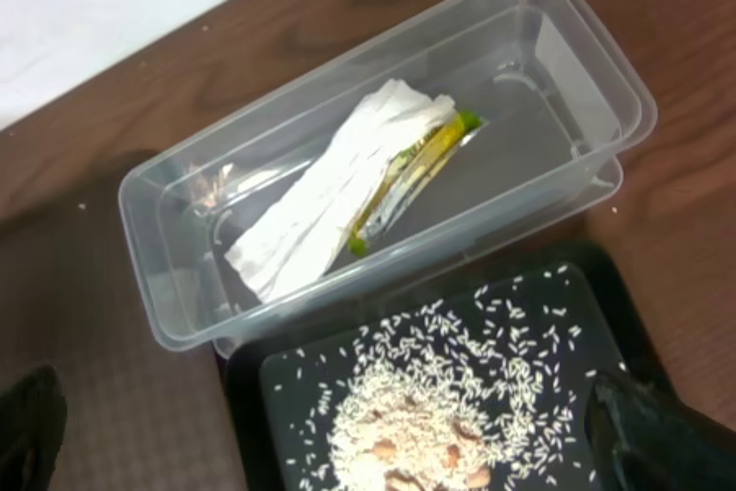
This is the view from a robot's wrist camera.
the black tray seen at (586, 291) z-depth:
35.6 centimeters
forward distance from the gripper tips along the approach axis to the white napkin seen at (281, 255):
28.7 centimeters
the white napkin seen at (281, 255) lateral position vs fingertips:
Left by 3.0 centimeters
